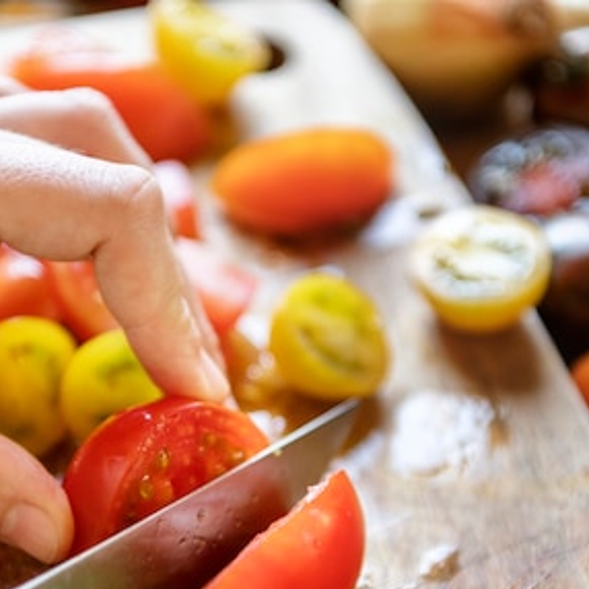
depth of the yellow cherry tomato at (15,379)
Roughly 44.2 centimetres.
Is the tomato at (153,462) out past 60 centimetres from the camera?
Nope
Let me know the depth of pixel (503,548).
It's 44.3 centimetres away.
I'm wondering how far pixel (229,507) is from the yellow cherry tomato at (15,379).
Estimated: 5.9 centimetres.
Measure how far pixel (285,386) and the tomato at (153,462) are from each other.
I'd say 6.4 centimetres.
